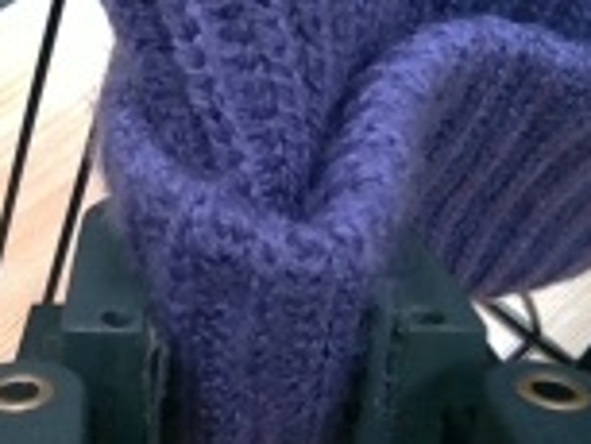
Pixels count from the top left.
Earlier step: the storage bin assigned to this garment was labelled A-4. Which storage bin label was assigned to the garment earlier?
Bin A-4

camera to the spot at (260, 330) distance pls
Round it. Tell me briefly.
The spot at (260, 330) is at a depth of 7 centimeters.

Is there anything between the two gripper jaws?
Yes, some fabric is between them.

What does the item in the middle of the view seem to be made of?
Knitted yarn, possibly wool

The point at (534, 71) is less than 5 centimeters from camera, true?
no

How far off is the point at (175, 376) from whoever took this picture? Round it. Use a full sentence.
The point at (175, 376) has a depth from the camera of 8 centimeters.

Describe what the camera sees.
A purple, ribbed knitted item fills the middle and upper right of the view, with part of it folded down between two dark gripper jaws. Brass-coloured rings sit in the dark parts at the lower corners. Behind it are a pale, wood-like surface and some thin black bars or cables.

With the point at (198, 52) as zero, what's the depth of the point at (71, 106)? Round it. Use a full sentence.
Compared with the point at (198, 52), the point at (71, 106) is farther from the lens by 34 centimeters.

